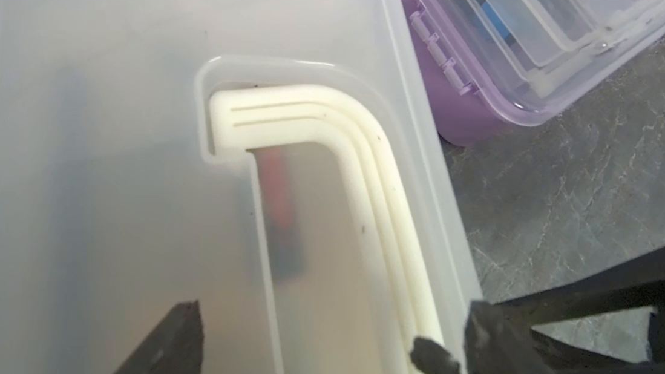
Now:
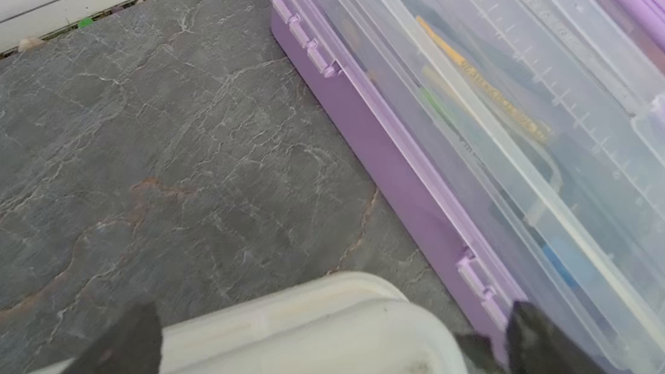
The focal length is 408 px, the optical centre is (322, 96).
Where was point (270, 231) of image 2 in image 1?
hidden
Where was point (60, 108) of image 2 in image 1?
out of view
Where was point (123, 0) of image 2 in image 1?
out of view
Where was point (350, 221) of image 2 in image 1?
hidden
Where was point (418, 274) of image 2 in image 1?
hidden
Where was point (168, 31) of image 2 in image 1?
out of view
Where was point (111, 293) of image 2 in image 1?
hidden
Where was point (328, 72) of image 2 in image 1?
out of view
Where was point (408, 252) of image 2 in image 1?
hidden
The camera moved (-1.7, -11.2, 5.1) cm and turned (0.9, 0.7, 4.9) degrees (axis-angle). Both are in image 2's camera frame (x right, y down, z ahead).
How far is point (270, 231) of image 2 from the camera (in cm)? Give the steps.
Same point in image 1: hidden, so can't triangulate
Estimated depth ≈ 23.4 cm
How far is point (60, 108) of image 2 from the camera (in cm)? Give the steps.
Same point in image 1: out of view, so can't triangulate
Estimated depth ≈ 23.8 cm
